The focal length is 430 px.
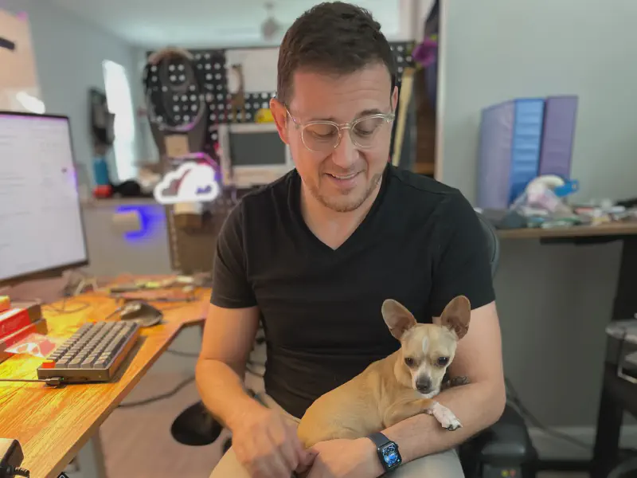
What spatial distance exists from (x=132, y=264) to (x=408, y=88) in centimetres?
125

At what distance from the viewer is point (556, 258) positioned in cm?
162

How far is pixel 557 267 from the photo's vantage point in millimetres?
1634

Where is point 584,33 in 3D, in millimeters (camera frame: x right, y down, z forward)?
(918, -709, 1488)

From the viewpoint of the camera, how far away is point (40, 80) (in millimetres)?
3543

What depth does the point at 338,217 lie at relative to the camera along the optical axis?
3.12 feet

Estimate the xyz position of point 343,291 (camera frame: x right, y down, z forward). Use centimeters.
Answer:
(5, 11, 92)

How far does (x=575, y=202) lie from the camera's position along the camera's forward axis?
5.18 ft

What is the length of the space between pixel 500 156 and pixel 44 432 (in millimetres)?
1383

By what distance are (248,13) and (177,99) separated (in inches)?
146

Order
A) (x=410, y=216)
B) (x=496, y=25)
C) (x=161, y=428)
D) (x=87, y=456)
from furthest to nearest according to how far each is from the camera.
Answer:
(x=161, y=428)
(x=496, y=25)
(x=87, y=456)
(x=410, y=216)

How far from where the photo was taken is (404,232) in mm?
919

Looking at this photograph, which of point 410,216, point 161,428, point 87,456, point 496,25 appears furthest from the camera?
point 161,428

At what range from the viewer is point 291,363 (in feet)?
3.26

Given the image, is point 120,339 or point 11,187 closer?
point 120,339

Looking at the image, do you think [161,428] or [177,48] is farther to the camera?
[161,428]

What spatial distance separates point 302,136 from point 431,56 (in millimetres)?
869

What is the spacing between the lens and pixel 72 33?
431cm

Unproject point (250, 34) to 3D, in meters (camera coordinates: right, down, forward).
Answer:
(-0.91, -2.73, 5.75)

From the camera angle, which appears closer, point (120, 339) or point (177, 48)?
point (120, 339)

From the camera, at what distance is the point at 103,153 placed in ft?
14.9

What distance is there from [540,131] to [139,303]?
130 cm

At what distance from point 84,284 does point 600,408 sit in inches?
69.2
